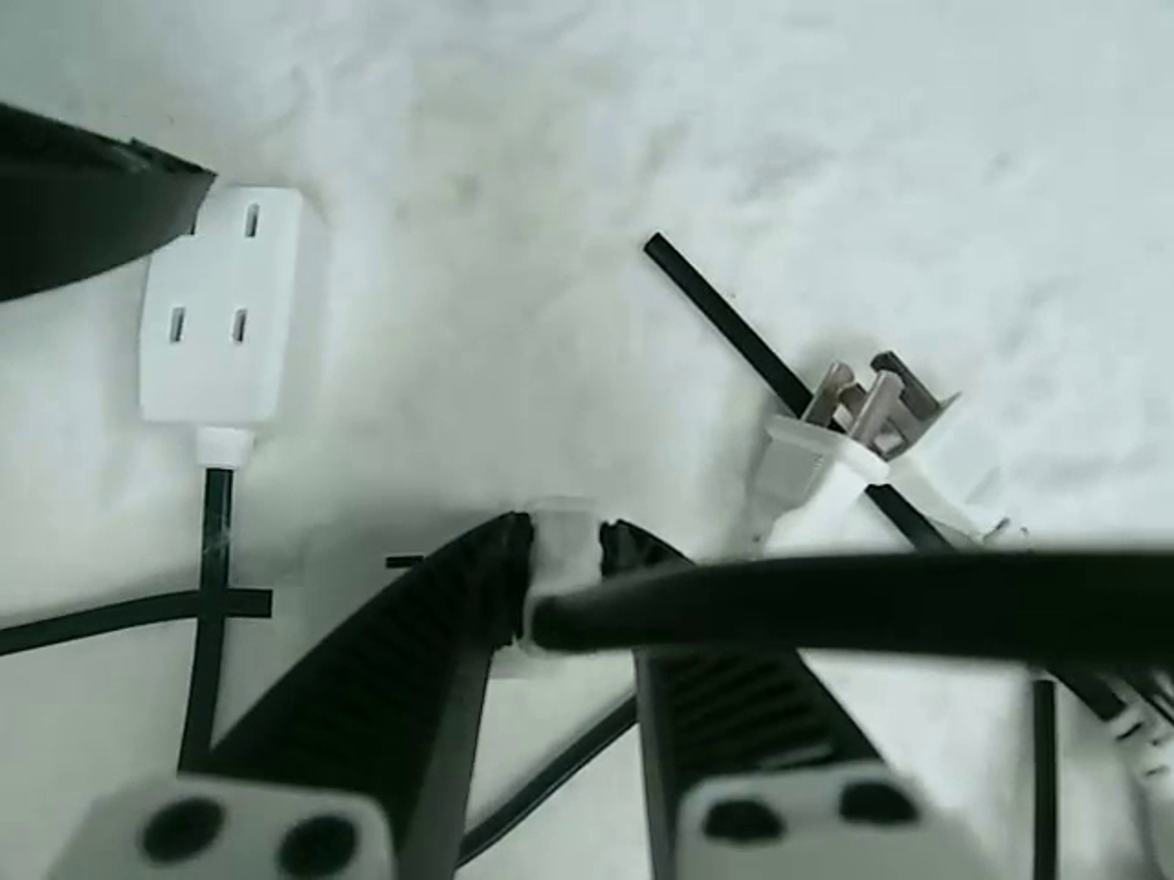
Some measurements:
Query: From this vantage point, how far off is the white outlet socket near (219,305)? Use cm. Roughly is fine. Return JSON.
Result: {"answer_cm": 16}
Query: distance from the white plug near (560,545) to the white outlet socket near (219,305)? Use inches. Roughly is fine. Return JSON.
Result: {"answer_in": 3}
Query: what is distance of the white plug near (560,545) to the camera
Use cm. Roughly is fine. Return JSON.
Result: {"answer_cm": 13}
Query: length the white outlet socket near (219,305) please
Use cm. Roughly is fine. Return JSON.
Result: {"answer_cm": 5}
